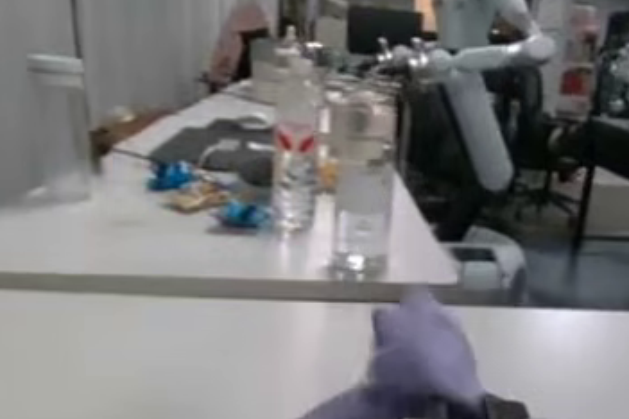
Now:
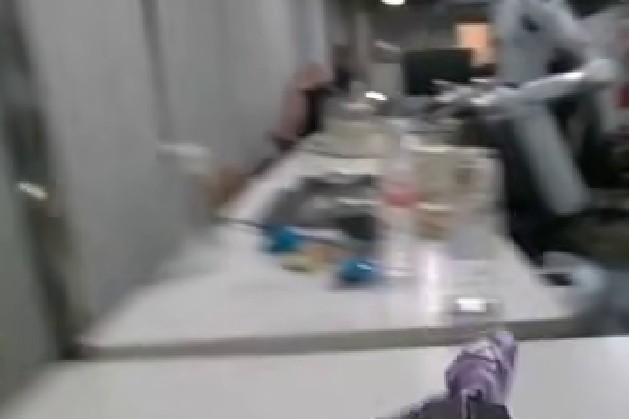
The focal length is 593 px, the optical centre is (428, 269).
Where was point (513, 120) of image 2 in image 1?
[446, 86]
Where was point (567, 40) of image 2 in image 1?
[509, 9]
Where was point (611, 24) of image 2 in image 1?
[563, 7]
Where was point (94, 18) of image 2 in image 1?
out of view
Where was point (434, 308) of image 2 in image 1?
[318, 263]
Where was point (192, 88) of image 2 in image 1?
[114, 12]
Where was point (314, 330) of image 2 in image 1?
[179, 273]
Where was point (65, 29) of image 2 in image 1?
out of view
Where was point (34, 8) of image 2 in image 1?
out of view
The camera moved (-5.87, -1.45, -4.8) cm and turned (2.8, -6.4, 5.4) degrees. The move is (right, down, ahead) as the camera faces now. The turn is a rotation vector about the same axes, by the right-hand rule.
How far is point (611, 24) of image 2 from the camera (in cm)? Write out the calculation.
In image 1: (563, 7)
Lens distortion: small
With the camera's turn undone = (563, 7) rotated by (-2.8, 6.4, -5.4) degrees = (607, 19)
Parallax in y = 19 − 24 = -5 px, too small to triangulate
Depth ≈ 495.5 cm
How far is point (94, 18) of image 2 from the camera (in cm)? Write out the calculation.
In image 1: out of view, so can't triangulate
Depth ≈ 224.0 cm
